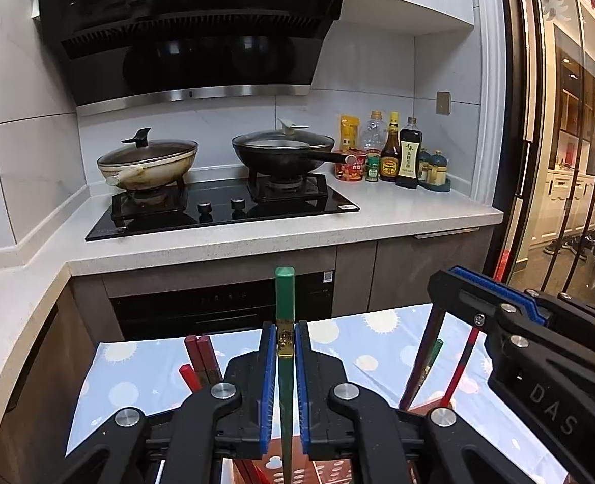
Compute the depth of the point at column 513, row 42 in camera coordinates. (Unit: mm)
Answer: 712
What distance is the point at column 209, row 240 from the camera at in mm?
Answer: 692
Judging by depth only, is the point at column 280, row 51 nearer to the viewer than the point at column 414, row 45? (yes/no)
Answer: Yes.
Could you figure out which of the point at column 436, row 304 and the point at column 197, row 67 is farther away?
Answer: point at column 197, row 67
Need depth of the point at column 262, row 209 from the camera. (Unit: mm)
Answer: 871
